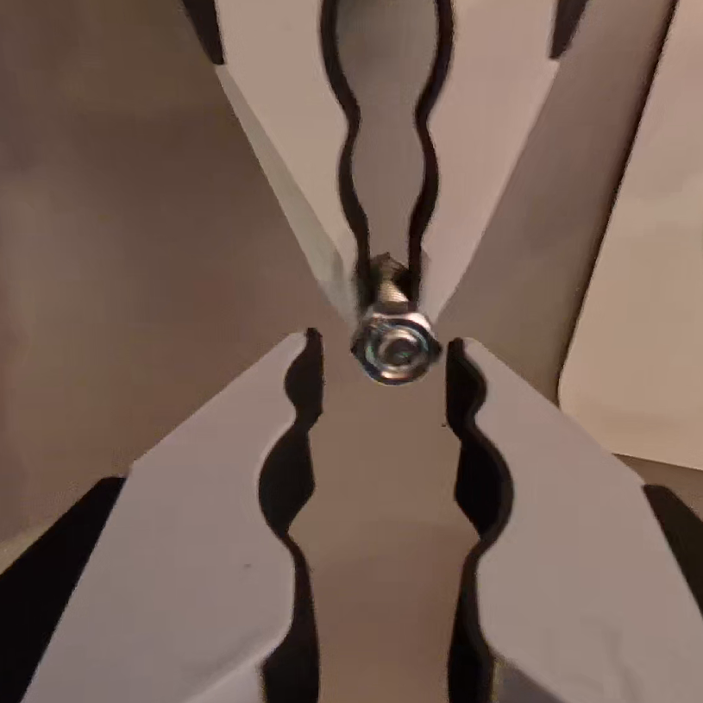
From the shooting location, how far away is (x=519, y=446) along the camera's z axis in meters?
0.099

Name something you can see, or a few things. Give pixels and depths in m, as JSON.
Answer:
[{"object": "nut", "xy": [398, 350], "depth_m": 0.146}, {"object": "bolt", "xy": [387, 279], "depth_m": 0.160}]

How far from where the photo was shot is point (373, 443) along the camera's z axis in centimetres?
29.1

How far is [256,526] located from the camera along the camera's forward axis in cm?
8.6

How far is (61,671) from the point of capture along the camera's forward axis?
68 millimetres

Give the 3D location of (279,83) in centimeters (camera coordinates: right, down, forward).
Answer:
(-1.3, -5.0, 13.9)

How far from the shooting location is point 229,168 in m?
0.264

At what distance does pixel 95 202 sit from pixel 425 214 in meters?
0.158

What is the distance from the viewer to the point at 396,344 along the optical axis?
5.74 inches

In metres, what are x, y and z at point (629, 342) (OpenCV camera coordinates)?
(0.117, -0.002, 0.285)

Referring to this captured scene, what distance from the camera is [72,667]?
68 millimetres

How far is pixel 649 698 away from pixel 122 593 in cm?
5.6

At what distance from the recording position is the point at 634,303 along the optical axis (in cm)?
28.2
